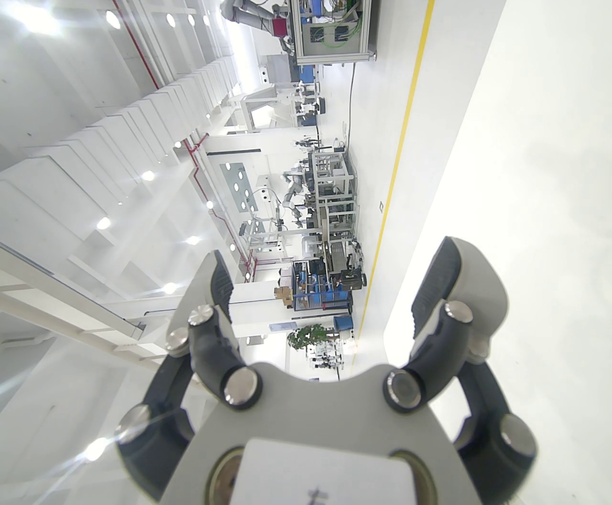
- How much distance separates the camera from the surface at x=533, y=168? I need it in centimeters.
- 20.9 cm.
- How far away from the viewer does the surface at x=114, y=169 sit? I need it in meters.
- 3.364 m.
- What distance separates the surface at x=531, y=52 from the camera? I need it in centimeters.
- 19.8 cm.
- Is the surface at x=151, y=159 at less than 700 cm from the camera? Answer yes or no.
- Yes.
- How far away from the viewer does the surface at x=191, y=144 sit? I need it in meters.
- 6.146 m.
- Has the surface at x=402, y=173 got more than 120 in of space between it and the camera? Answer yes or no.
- No.
